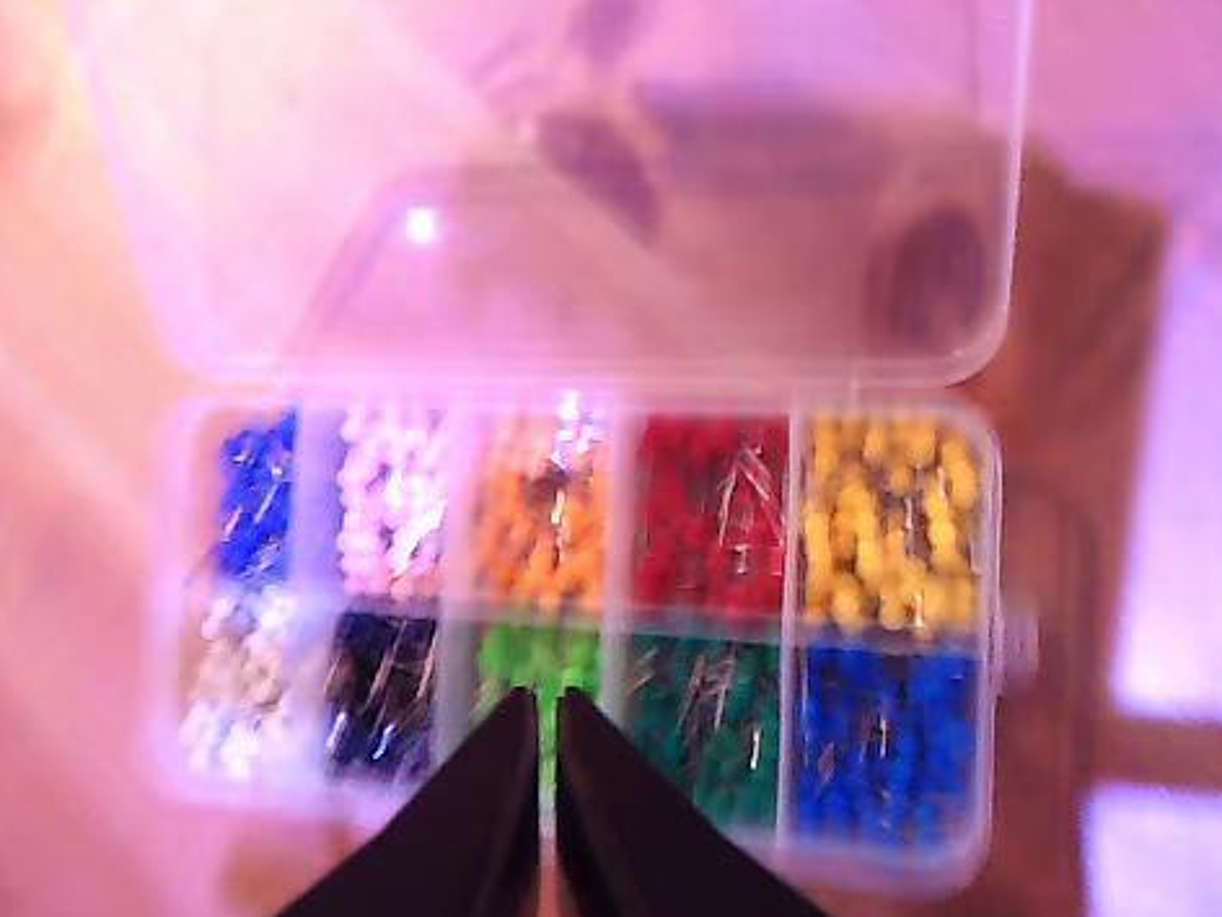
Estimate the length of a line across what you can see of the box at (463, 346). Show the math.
Physical span ≈ 13.6 cm
Opposite edges: (161, 331), (970, 372)
Span in pixels = √((970 − 161)² + (372 − 331)²) = 810 px
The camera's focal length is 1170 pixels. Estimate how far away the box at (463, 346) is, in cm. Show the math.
Distance from the camera = focal length × physical span ÷ span in pixels = 1170 × 13.6 ÷ 810 = 19.6 cm
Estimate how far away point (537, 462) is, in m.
0.177
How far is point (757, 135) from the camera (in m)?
0.179
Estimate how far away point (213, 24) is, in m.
0.210
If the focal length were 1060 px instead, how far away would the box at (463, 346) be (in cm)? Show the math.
Distance from the camera = focal length × physical span ÷ span in pixels = 1060 × 13.6 ÷ 810 = 17.8 cm
